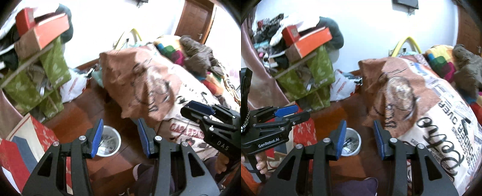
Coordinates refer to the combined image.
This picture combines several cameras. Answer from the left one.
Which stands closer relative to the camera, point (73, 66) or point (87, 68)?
point (73, 66)

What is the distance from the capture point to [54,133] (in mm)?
554

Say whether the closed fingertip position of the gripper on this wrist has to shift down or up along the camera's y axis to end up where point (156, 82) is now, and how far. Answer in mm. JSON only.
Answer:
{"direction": "up", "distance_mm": 98}

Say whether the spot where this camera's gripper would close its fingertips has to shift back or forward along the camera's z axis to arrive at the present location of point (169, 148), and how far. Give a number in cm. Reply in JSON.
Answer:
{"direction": "back", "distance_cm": 7.0}

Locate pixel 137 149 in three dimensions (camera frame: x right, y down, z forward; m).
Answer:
(0.126, 0.402, 0.625)

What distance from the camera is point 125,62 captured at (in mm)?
428

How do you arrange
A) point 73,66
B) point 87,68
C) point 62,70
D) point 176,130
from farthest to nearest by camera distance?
1. point 87,68
2. point 73,66
3. point 62,70
4. point 176,130

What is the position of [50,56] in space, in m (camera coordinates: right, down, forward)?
(-0.338, -0.197, 0.313)

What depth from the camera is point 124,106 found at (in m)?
0.449

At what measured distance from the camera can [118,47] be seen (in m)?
1.119

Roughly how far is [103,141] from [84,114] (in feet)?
0.901

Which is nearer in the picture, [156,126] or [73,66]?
[156,126]

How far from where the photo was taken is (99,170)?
492 mm

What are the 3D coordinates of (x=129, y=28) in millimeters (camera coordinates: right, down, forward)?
(114, -950, 1023)

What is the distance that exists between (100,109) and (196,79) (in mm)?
813

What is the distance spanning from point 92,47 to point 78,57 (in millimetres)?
207

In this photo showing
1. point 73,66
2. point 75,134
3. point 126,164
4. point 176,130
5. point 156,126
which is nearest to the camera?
point 176,130

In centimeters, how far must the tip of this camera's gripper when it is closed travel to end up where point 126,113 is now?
29.1

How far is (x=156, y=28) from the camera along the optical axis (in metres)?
1.436

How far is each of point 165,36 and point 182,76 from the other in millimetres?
593

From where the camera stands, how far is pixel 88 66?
109.9 centimetres

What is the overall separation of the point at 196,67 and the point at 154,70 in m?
0.414

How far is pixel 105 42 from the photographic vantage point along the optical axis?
39.75 inches

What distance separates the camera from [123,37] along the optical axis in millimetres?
1064

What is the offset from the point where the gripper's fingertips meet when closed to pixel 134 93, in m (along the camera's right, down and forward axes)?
(0.058, -0.053, 0.254)

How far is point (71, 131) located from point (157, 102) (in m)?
0.654

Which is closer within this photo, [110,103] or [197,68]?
[197,68]
